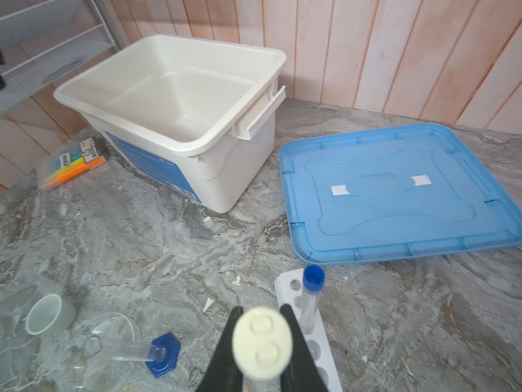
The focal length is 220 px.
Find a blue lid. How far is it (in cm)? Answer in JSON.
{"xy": [403, 197], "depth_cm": 36.2}
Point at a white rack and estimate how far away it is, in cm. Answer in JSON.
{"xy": [282, 287], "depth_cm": 26.3}
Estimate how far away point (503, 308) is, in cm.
26.7
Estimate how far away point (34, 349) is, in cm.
30.1
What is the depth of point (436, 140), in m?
0.423
